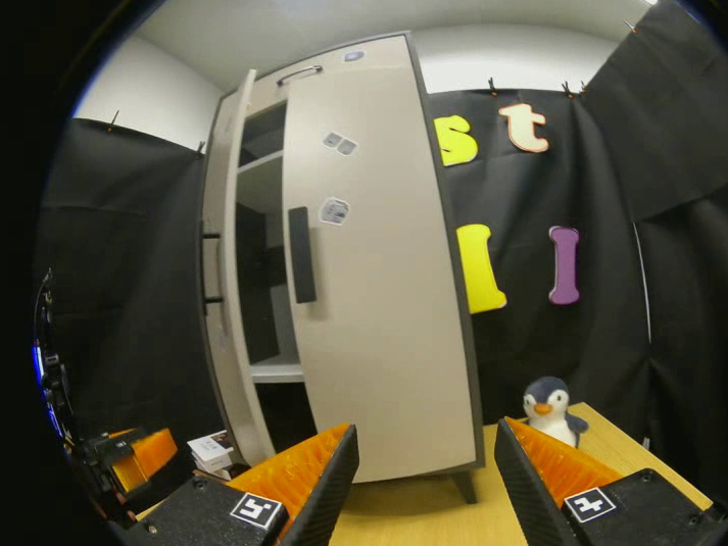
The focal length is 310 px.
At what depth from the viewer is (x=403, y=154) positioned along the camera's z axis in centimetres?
42.9

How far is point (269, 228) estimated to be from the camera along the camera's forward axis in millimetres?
887

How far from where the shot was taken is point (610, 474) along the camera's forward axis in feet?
0.185

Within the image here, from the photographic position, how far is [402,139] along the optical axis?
1.421 feet

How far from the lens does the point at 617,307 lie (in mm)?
775

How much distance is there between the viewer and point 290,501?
71mm

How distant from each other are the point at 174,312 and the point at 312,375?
599 millimetres

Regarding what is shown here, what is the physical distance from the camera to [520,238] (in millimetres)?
885

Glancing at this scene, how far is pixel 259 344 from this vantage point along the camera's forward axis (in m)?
0.773

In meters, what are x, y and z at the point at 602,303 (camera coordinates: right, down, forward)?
(0.785, 0.084, 0.795)

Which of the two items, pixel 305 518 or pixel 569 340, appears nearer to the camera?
pixel 305 518

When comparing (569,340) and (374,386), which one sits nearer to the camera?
(374,386)

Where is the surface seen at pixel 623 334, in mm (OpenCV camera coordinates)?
(884, 203, 759)

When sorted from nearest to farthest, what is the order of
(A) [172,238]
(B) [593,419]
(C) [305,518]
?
1. (C) [305,518]
2. (B) [593,419]
3. (A) [172,238]

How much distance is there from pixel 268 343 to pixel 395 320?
539 millimetres

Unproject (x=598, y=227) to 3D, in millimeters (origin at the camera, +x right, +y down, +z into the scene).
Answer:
(775, -220, 812)

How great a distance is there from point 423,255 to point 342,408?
264mm

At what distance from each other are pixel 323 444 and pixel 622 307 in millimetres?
1104

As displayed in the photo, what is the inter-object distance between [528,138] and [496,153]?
159mm

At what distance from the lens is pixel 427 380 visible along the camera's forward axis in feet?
1.262

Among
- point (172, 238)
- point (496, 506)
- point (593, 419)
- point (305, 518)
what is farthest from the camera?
point (172, 238)

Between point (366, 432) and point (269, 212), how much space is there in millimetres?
731
